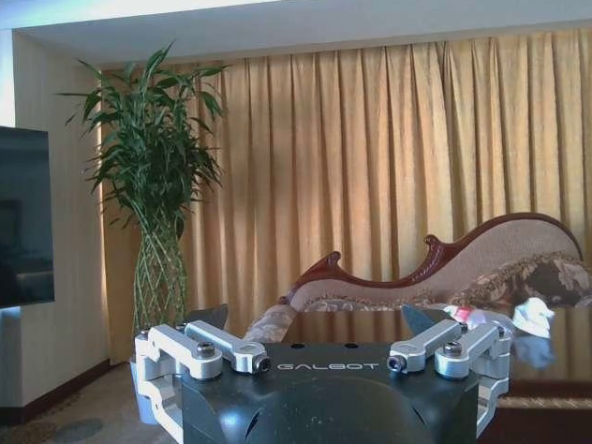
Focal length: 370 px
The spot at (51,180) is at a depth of 2401mm.
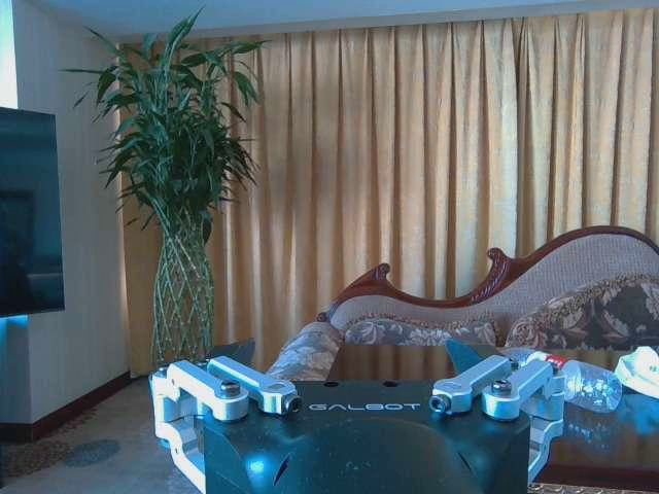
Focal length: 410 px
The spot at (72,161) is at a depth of 2369mm.
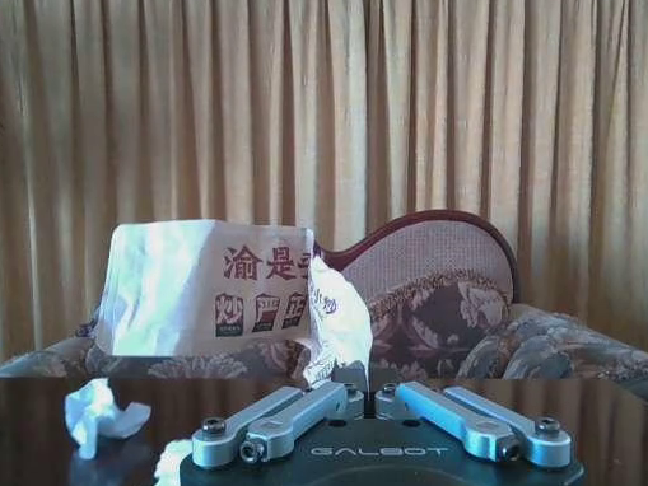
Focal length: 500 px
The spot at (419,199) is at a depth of 2491mm.
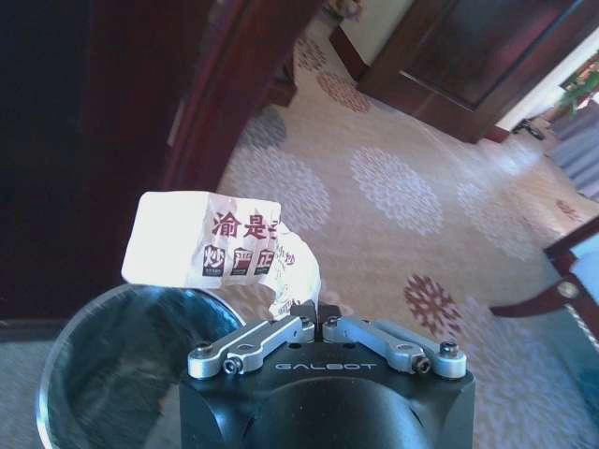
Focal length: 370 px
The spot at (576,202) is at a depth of 2583mm.
